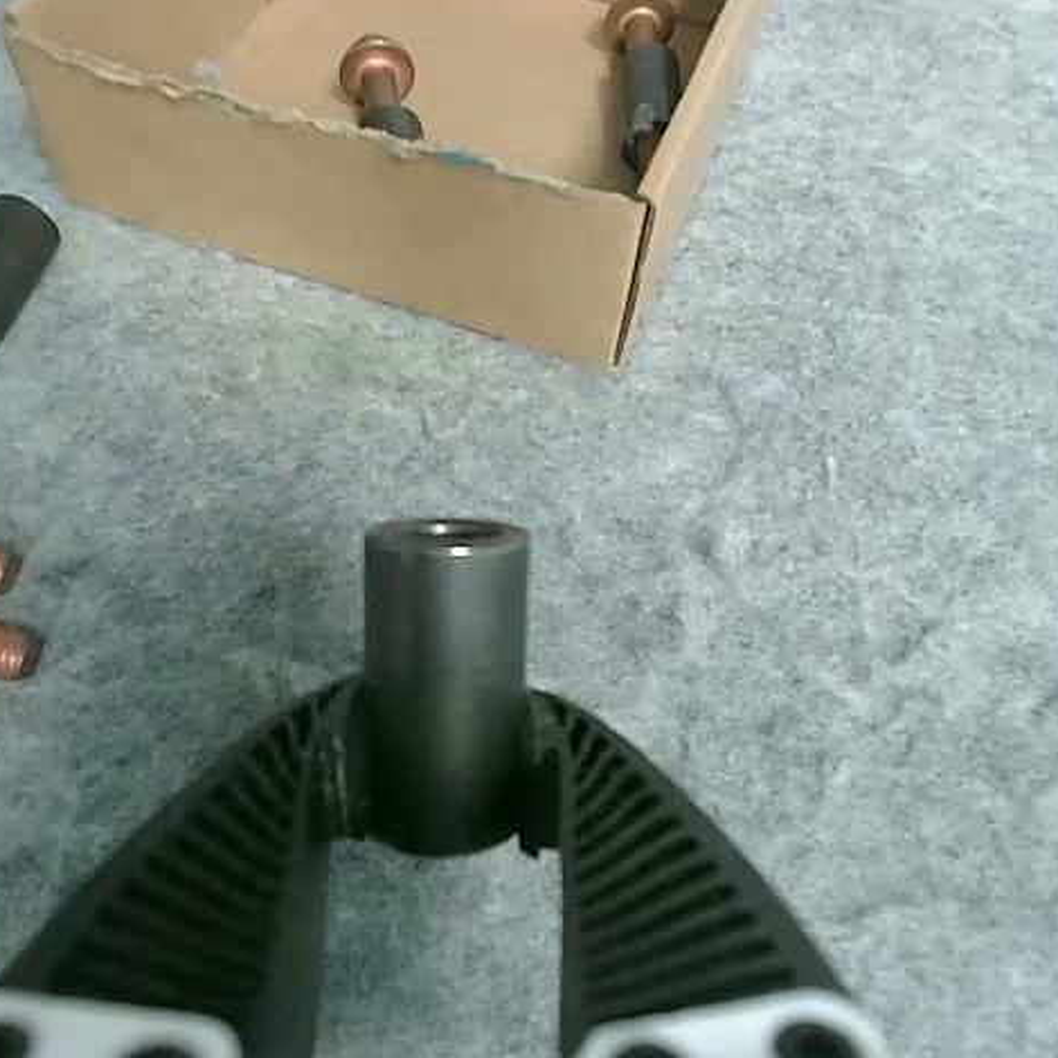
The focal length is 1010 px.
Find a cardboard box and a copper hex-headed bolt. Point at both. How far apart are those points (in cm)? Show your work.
Cardboard box: at (194, 118), depth ≈ 22.0 cm
Copper hex-headed bolt: at (374, 73), depth ≈ 27.5 cm
Gap in the image plane ≈ 4.7 cm
Depth gap = 27.5 - 22.0 = 5.5 cm
Straight-line distance = √(gap in the image plane² + depth gap²) = √(4.7² + 5.5²) = 7.2 cm
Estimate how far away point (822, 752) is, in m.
0.188
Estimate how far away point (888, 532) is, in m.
0.217
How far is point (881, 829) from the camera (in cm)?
18.1
